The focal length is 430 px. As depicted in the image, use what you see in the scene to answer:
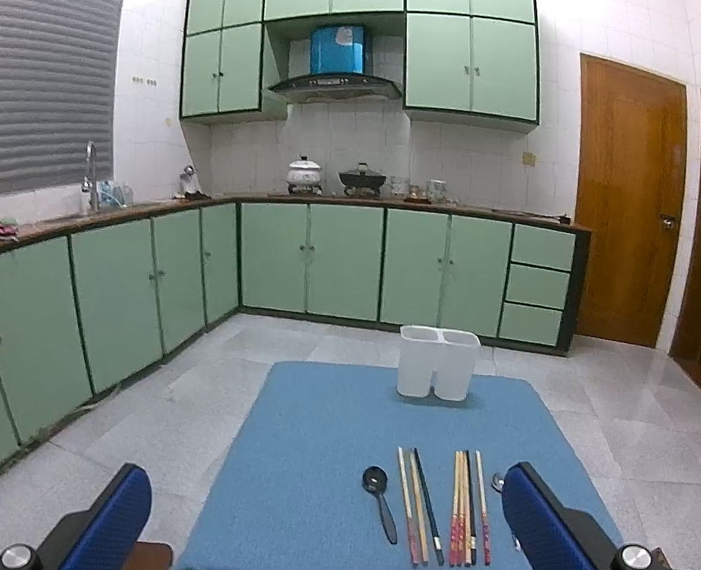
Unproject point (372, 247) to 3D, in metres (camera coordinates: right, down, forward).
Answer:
(0.132, -0.226, 2.533)

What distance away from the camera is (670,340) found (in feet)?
8.394

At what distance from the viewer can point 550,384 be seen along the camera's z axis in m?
2.016

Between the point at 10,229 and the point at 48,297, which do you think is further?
the point at 48,297

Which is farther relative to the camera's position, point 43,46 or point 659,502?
point 43,46

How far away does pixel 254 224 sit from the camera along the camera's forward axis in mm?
2684

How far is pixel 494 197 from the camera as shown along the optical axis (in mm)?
2800

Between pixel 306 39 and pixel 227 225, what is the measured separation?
156.7 centimetres

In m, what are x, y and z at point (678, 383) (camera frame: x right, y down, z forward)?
(2.129, 0.523, 2.092)

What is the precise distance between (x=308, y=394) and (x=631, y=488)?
51.48 inches

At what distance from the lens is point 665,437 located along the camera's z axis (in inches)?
59.38

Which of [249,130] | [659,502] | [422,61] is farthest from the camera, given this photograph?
[249,130]

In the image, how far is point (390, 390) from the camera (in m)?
0.840

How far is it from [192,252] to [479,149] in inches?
77.61

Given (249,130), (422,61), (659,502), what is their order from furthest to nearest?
(249,130), (422,61), (659,502)

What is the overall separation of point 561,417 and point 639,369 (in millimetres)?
1090

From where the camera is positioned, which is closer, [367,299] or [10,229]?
[10,229]

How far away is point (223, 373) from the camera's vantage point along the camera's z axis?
6.443ft

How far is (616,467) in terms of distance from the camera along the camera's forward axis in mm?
1327

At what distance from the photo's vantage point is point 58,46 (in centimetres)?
157.7

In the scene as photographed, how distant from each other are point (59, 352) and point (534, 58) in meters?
2.821

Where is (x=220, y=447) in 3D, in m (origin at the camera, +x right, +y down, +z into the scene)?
(-0.463, 0.572, 1.390)

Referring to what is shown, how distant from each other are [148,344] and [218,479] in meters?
1.556
